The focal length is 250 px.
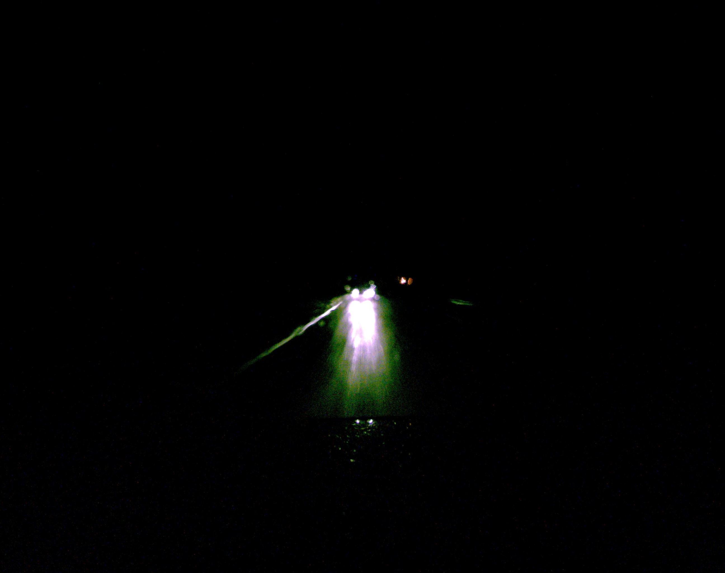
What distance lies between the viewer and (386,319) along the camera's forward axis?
42.0 feet

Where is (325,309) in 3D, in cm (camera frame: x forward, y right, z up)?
(1670, -248, -128)

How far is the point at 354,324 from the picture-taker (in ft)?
36.9

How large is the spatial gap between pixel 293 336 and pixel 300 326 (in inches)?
57.3

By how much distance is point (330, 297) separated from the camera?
2989 centimetres

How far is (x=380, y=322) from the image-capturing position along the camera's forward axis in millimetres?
11640

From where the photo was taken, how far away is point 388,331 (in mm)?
9532

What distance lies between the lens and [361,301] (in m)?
28.1

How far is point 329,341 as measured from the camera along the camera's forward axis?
7932 millimetres

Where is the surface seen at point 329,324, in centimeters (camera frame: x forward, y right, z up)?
(1165, -156, -160)

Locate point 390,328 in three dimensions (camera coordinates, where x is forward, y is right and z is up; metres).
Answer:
(9.98, 1.04, -1.54)

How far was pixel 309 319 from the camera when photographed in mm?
12039

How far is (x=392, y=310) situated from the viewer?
56.9 feet

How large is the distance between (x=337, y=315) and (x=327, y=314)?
105cm
